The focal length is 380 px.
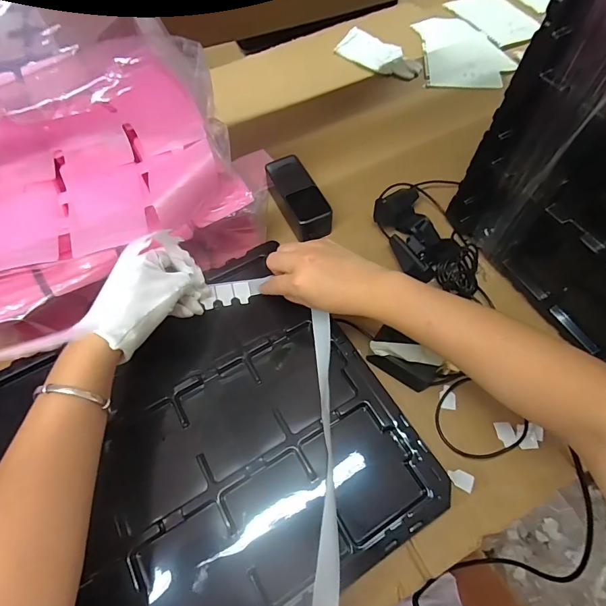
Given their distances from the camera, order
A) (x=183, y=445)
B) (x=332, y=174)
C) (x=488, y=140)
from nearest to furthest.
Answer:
1. (x=488, y=140)
2. (x=183, y=445)
3. (x=332, y=174)

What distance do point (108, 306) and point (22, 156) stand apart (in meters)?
0.245

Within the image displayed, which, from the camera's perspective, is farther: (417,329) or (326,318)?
(326,318)

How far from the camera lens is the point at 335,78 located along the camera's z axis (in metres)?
0.733

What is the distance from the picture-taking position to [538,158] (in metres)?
0.396

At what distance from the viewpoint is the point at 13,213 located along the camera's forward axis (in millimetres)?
375

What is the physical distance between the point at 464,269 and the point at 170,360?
15.48 inches

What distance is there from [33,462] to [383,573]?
12.66 inches

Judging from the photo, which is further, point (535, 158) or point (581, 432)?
point (535, 158)

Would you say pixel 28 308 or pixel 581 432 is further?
pixel 28 308

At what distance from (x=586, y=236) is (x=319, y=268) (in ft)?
0.923

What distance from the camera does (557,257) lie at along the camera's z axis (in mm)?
496

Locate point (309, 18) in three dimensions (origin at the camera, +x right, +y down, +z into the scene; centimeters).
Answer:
(1.3, -55.9, 74.7)

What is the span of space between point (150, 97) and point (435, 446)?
1.569 ft

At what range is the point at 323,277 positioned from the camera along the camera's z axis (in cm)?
37.2

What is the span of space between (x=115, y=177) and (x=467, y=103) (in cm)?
51.1

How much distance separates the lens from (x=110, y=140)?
409 millimetres

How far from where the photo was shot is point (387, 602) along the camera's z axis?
14.22 inches

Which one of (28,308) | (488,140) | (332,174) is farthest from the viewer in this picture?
(332,174)

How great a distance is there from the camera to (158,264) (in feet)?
1.246

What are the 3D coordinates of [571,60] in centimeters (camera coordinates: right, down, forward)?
(23.2, -20.9, 32.8)

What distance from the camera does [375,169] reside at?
60.1 centimetres

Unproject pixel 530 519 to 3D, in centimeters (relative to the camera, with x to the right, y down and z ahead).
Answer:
(47.5, 45.1, 79.2)
